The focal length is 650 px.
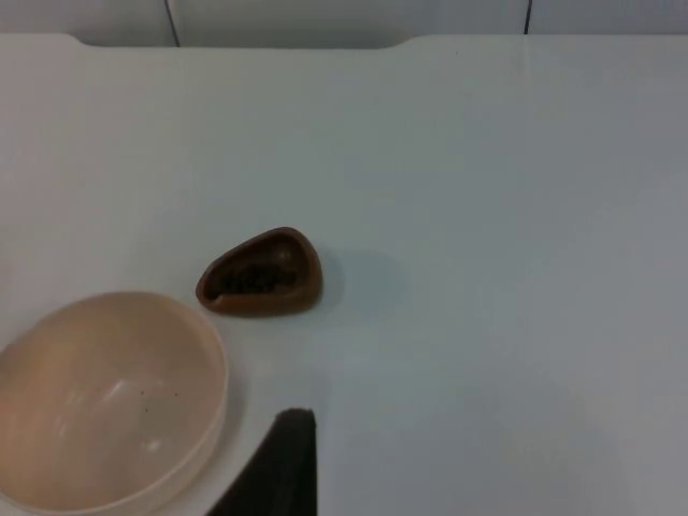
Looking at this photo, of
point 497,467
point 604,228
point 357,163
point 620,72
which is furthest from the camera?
point 620,72

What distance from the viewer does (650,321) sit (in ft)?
1.518

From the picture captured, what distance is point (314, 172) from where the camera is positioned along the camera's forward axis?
594mm

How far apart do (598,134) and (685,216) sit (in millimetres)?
117

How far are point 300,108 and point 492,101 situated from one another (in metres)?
0.190

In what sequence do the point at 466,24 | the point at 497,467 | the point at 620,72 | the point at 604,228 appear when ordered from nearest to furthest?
the point at 497,467
the point at 604,228
the point at 620,72
the point at 466,24

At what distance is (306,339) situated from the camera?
1.553 feet

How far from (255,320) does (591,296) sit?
0.248m

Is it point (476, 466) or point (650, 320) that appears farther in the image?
point (650, 320)

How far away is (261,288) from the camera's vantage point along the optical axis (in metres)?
0.496

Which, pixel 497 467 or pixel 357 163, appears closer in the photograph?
pixel 497 467

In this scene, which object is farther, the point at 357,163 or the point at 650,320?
the point at 357,163

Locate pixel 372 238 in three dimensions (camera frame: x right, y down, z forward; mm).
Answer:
(24, -32, 535)

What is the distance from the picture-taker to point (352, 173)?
589 millimetres

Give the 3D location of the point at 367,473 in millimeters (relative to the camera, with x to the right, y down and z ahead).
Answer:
(15, 121, 404)

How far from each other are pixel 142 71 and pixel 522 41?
1.358 feet

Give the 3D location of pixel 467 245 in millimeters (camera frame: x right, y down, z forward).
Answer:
(99, -25, 522)

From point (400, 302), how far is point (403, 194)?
0.395ft

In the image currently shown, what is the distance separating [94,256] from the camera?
543mm

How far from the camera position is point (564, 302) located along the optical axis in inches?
18.83

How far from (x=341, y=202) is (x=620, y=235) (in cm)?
22.7

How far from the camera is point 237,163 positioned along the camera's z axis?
0.609 meters

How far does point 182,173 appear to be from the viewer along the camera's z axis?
0.605 m
